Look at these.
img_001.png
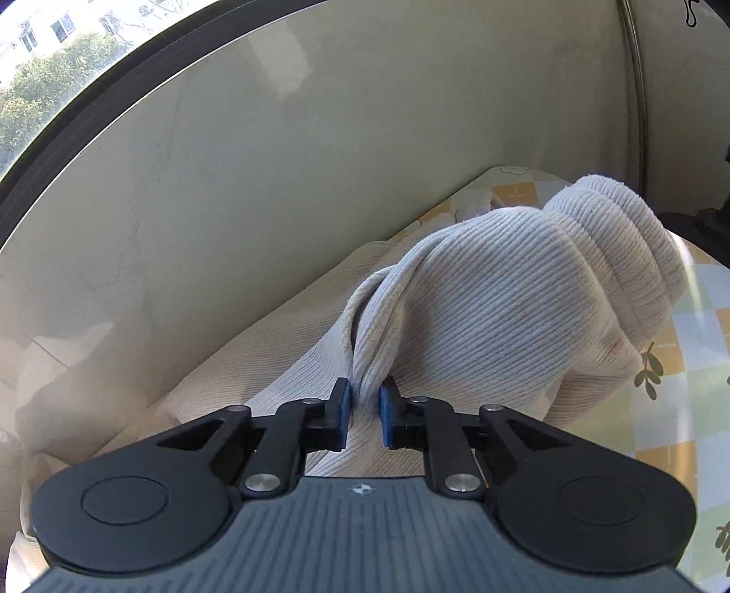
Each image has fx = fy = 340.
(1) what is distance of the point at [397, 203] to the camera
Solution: About 14.5in
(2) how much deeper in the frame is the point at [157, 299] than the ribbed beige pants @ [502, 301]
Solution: About 6.7in
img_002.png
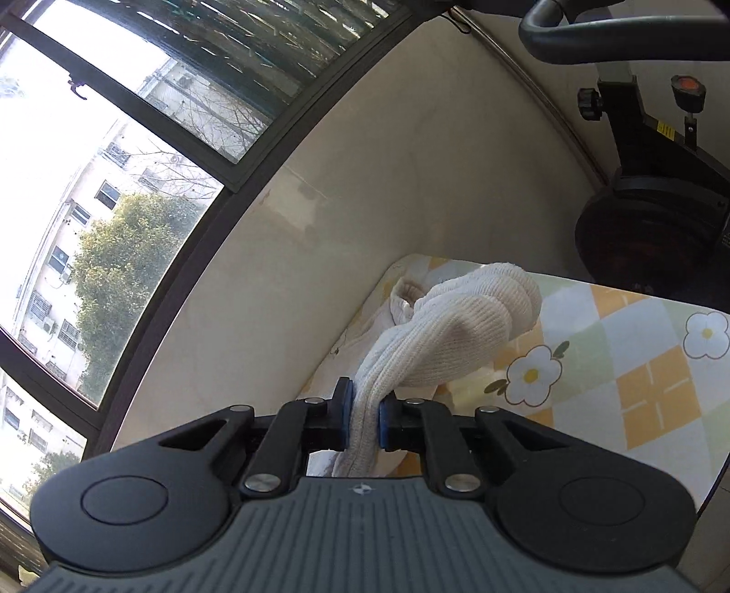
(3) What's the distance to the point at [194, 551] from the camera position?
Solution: About 1.4in
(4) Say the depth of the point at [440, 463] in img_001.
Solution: About 2.5in
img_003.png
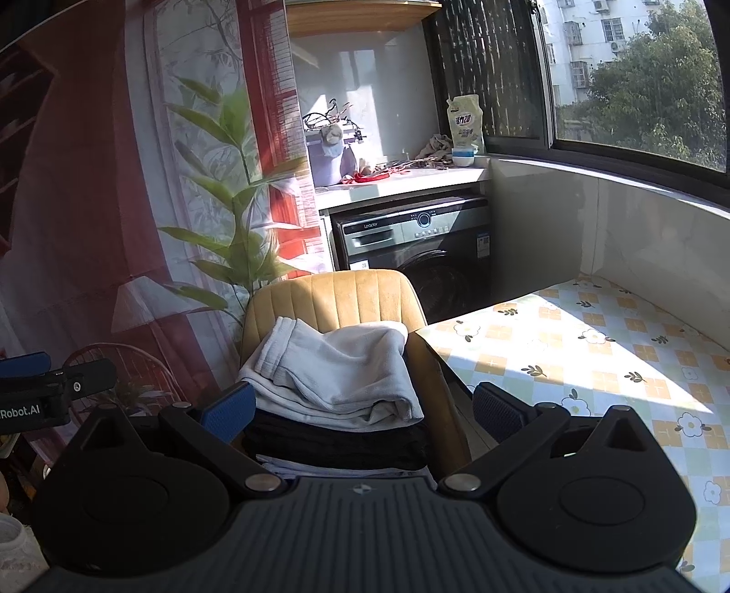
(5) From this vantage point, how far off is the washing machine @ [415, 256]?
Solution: About 44.1in
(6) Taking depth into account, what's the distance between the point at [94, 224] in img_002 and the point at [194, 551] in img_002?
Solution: About 33.2in
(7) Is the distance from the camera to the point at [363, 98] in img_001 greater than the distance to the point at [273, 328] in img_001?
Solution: No
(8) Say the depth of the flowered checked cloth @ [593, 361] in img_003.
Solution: About 19.7in
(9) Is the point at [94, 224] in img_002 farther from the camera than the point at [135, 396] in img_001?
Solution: Yes
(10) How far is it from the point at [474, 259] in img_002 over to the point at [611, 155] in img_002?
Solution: About 19.6in
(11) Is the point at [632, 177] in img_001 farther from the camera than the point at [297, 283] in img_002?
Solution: Yes
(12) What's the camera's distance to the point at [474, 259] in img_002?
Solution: About 26.8in
